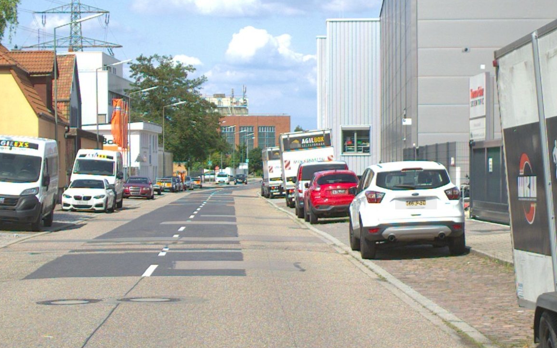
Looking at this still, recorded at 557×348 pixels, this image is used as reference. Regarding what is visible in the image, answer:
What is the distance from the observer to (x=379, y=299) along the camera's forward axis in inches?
814

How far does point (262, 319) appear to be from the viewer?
17413 mm

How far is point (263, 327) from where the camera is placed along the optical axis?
16.4 meters

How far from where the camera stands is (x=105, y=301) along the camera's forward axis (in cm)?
1940

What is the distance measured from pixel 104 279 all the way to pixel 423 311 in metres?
5.74

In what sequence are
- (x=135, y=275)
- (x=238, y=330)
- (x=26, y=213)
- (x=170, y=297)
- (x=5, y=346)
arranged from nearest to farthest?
(x=5, y=346)
(x=238, y=330)
(x=170, y=297)
(x=135, y=275)
(x=26, y=213)

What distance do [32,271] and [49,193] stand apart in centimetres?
1726

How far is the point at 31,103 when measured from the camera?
73774mm

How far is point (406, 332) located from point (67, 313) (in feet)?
12.8

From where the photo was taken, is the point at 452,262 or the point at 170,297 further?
the point at 452,262

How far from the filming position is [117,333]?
1545 centimetres

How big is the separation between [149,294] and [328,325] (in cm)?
380

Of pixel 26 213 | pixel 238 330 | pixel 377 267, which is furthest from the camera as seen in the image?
pixel 26 213

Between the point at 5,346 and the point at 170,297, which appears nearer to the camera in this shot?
the point at 5,346

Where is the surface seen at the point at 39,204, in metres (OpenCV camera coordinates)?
(-6.24, 0.79, 42.72)

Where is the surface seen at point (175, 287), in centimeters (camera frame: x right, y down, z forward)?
(-137, 149, 2169)

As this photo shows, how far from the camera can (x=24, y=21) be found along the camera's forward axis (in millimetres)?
49593

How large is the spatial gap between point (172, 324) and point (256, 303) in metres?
2.93

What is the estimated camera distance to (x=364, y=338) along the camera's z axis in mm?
15669

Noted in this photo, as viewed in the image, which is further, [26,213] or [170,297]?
[26,213]

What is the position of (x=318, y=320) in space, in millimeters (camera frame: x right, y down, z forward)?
(427, 1554, 17535)

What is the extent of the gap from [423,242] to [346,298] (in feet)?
27.4

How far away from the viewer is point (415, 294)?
21.6m
